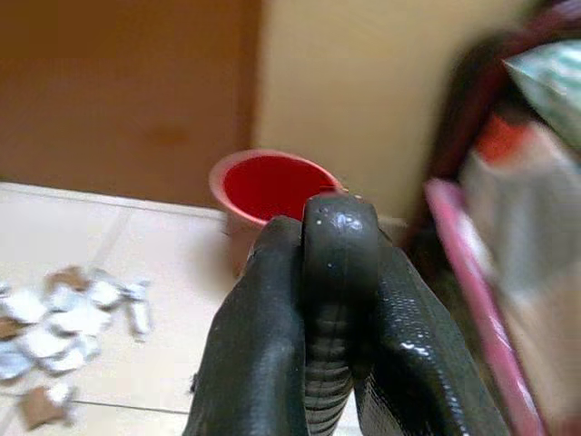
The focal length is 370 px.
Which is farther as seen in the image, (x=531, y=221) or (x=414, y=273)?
(x=531, y=221)

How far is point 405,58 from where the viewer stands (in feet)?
2.814

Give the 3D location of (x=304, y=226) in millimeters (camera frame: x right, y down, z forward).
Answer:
(3, 2, 69)

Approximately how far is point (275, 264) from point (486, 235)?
77.0cm

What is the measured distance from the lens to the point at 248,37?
85.1 cm

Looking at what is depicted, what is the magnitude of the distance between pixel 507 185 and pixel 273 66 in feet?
1.883

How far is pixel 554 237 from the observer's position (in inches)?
22.66

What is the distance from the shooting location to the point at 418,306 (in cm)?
6.2

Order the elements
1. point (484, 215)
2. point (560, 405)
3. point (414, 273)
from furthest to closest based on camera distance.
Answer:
point (484, 215) → point (560, 405) → point (414, 273)

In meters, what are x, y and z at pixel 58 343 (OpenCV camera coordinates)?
(-0.518, 0.290, 0.819)

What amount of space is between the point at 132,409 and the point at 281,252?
2.830 feet

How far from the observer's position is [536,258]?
0.596m

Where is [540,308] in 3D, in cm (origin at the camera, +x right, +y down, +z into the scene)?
(38.6, 14.7, 56.9)

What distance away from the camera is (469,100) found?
828mm

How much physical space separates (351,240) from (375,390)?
0.082ft

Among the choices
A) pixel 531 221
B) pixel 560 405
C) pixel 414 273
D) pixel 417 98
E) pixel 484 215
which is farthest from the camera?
pixel 417 98

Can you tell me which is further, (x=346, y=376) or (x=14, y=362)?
(x=14, y=362)

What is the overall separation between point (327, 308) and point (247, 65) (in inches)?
35.89

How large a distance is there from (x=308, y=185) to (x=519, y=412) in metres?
0.645

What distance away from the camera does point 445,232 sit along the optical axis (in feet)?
2.656

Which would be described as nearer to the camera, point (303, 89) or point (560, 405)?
point (560, 405)

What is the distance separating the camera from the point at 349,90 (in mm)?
909

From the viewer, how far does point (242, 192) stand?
1.005 metres
